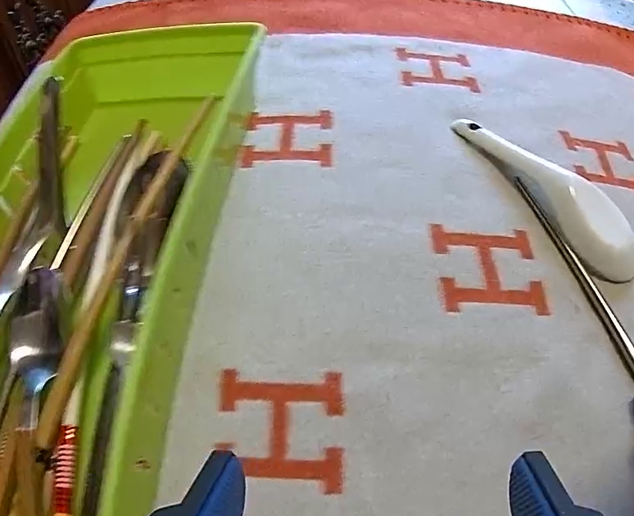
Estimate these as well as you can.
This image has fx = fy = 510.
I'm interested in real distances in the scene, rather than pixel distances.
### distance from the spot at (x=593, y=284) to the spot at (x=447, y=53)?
About 18.5 cm.

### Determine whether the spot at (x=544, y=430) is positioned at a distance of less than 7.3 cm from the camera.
No.

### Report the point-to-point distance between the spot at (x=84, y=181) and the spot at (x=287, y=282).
About 12.9 cm.

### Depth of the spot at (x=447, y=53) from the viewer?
About 30.6 cm.

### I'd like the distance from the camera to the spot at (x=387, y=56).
About 30.2 cm.

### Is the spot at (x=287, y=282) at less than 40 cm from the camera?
Yes.

